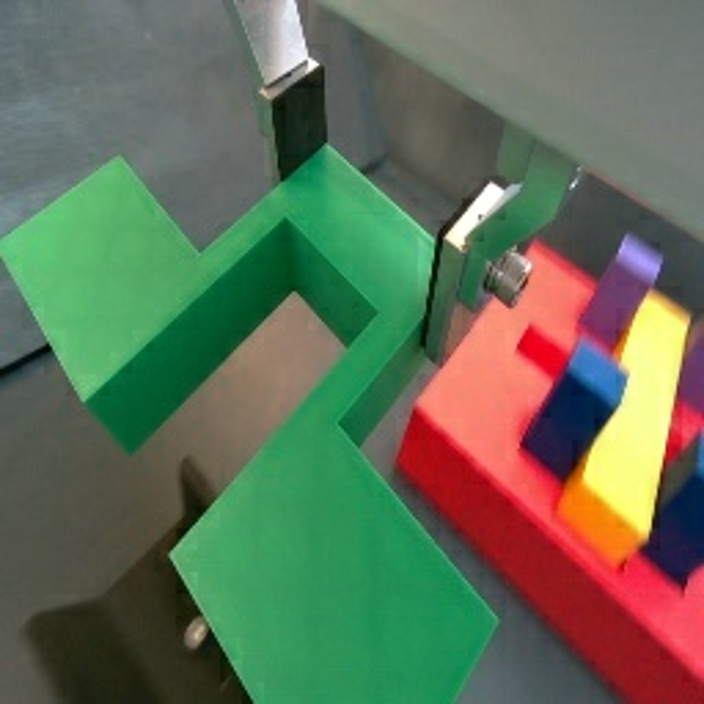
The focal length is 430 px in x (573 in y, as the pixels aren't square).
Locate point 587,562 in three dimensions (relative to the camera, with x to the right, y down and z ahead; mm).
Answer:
(136, 89, 238)

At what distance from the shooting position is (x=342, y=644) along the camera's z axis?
0.278 feet

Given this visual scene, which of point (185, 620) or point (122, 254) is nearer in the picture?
point (122, 254)

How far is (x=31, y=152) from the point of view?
305mm

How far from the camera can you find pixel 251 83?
43.6 cm

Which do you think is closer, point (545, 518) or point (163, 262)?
point (163, 262)

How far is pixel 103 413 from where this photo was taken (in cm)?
11.6

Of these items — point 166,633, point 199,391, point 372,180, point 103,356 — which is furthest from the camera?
point 372,180

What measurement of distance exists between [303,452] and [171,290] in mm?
55

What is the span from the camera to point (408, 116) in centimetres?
53.9

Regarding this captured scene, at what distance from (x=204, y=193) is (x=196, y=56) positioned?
3.92 inches

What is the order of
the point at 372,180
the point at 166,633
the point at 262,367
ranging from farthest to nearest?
the point at 372,180 → the point at 262,367 → the point at 166,633

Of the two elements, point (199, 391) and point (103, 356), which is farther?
point (199, 391)

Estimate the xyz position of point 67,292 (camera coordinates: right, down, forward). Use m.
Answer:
(-0.080, -0.013, 0.123)

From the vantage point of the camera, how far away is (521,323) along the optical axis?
0.348 metres

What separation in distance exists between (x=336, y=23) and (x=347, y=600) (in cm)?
55.8

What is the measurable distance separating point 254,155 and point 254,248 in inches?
13.09

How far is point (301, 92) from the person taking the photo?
0.435ft

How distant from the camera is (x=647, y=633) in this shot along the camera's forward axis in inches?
8.92

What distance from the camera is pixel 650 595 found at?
0.235 meters

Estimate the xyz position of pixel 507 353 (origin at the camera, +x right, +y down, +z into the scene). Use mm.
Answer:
(123, 1, 323)

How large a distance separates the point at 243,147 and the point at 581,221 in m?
0.357

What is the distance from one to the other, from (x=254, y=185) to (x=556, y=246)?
1.093 feet
